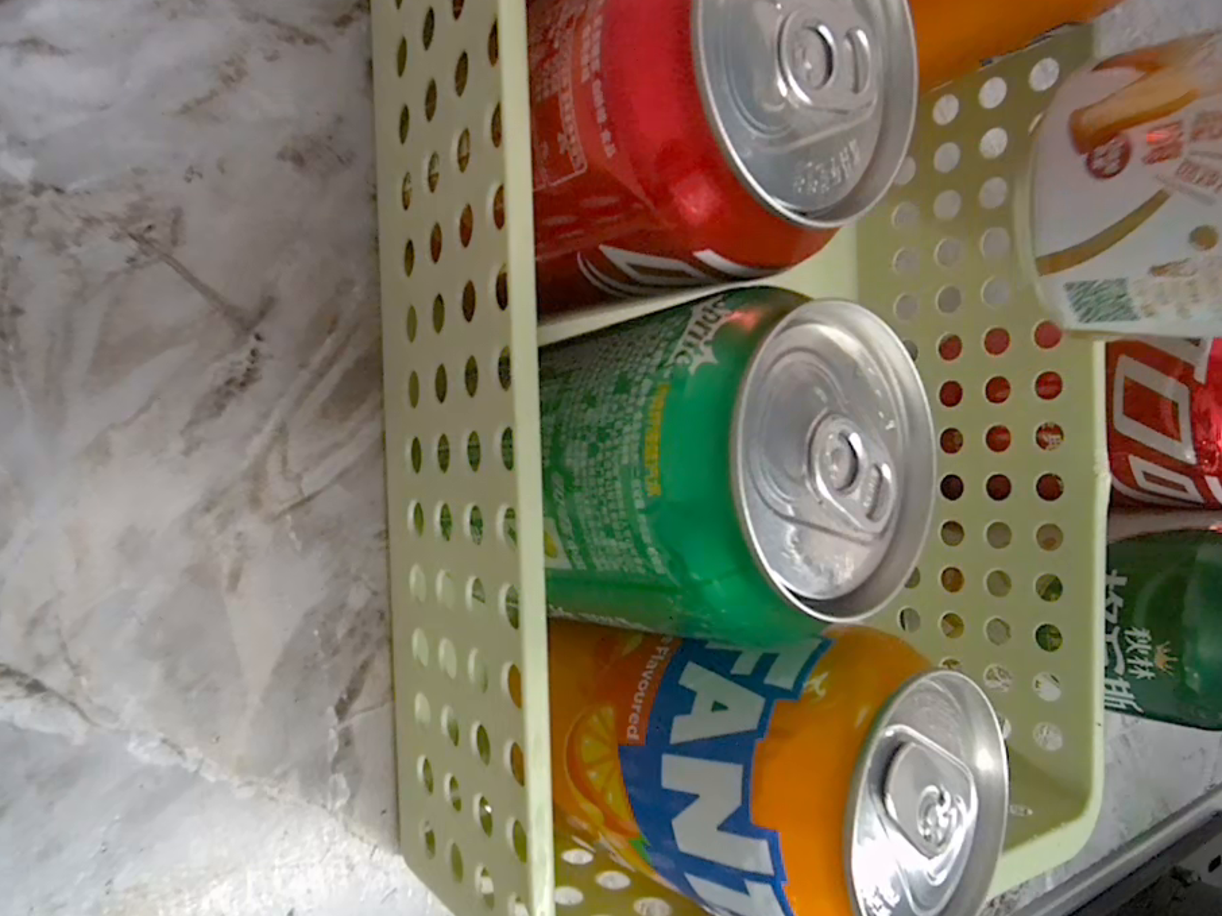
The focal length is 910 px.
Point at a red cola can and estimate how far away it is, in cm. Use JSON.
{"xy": [724, 51], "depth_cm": 14.8}
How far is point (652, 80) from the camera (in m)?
0.150
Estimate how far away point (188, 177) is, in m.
0.215
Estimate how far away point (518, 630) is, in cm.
17.2
